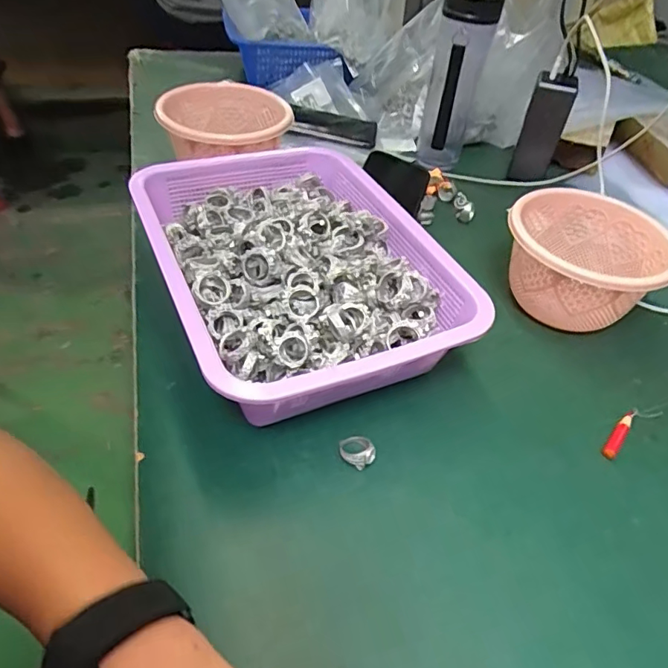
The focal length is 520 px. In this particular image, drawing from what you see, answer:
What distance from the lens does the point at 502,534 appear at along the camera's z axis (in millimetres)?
349

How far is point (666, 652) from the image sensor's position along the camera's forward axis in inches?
12.02

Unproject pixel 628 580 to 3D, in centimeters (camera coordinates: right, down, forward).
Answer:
(18.9, 15.8, 33.2)

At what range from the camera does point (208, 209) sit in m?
0.48

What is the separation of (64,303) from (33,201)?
556mm

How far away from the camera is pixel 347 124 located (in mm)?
827

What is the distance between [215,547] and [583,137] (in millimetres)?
749

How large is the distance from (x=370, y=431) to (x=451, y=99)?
1.563 feet

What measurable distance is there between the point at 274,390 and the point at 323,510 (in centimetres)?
9.8

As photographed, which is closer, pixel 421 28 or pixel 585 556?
pixel 585 556

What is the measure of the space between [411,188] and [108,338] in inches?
41.42

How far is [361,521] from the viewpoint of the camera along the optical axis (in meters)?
0.35

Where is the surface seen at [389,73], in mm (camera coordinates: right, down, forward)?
(84, -395, 785)

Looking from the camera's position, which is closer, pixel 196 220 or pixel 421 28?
pixel 196 220

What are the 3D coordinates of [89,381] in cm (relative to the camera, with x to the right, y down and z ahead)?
(-64.6, 12.5, 137.1)

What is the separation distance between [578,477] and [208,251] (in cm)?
34.2

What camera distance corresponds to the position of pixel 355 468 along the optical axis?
375mm

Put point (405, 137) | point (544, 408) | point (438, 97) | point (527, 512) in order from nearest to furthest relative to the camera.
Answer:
point (527, 512)
point (544, 408)
point (438, 97)
point (405, 137)

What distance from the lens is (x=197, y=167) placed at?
504mm

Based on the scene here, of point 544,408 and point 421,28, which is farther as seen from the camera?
point 421,28

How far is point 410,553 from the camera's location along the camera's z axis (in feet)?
1.10

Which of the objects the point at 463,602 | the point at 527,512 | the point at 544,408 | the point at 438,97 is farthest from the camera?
the point at 438,97

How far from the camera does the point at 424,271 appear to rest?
17.29 inches
